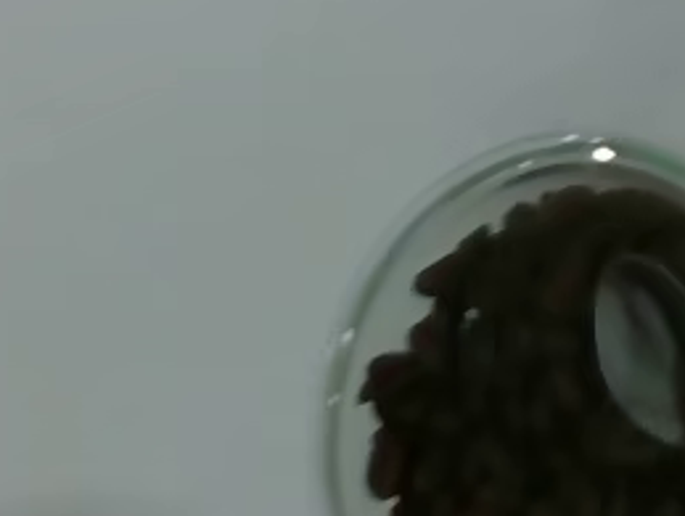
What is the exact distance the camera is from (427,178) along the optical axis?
0.355 m

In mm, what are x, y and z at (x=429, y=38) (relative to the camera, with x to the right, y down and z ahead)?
(19, -49, 361)

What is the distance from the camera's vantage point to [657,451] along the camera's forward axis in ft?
0.780

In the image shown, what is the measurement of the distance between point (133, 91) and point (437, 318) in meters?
0.176

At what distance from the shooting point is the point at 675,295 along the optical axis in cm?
23.7

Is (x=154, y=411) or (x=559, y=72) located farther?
(x=154, y=411)

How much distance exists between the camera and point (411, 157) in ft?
1.176

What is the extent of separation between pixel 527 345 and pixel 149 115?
18.2 centimetres

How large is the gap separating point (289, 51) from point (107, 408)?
0.100 m

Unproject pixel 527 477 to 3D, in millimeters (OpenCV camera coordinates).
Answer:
(29, 34, 249)

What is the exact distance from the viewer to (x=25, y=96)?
44.0 cm

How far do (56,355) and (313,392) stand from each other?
0.282 feet

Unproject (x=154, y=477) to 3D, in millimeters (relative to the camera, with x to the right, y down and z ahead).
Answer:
(-46, 54, 389)

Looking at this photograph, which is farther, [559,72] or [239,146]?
[239,146]

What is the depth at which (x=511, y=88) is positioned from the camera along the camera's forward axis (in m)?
0.346

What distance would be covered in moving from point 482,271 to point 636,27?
9.4cm

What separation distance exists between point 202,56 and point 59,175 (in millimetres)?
55

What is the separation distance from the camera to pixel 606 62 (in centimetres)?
33.3

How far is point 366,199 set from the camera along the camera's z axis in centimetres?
36.4

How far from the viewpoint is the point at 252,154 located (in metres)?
0.387
